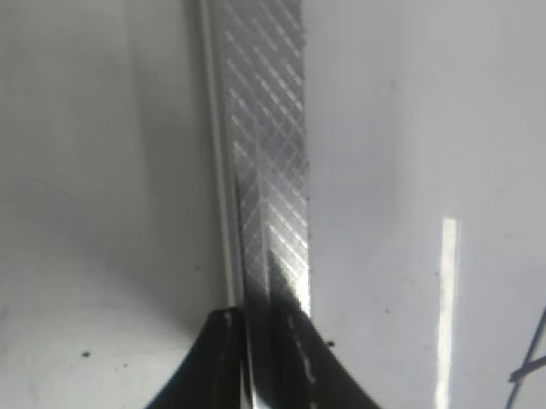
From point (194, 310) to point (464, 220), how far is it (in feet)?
0.208

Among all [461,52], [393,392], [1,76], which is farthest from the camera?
[393,392]

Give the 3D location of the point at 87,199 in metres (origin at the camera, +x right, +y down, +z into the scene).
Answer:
(-0.035, -0.001, 0.103)

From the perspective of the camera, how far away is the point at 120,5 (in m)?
0.095

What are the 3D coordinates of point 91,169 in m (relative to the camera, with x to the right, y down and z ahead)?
(-0.034, -0.007, 0.102)

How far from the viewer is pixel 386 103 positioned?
113 mm

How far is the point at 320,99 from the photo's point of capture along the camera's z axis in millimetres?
108

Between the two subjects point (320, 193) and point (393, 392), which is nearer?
point (320, 193)

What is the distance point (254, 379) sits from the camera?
0.117 m

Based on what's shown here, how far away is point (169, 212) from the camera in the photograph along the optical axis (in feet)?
0.357

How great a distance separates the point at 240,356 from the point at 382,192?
4.5 cm

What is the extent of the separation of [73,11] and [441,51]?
0.229ft

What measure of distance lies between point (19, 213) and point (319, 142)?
59 mm

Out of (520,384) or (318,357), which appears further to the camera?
(520,384)

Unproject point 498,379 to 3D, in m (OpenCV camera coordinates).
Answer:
(0.058, 0.045, 0.148)

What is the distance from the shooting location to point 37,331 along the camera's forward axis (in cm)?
10.9

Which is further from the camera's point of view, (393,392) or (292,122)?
(393,392)

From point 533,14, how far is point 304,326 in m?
0.078

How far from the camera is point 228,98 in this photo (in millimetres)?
99

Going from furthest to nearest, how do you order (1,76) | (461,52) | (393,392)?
(393,392), (461,52), (1,76)

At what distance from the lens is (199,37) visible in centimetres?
10.1

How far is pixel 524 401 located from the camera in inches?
6.05

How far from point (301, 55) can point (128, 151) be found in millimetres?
37
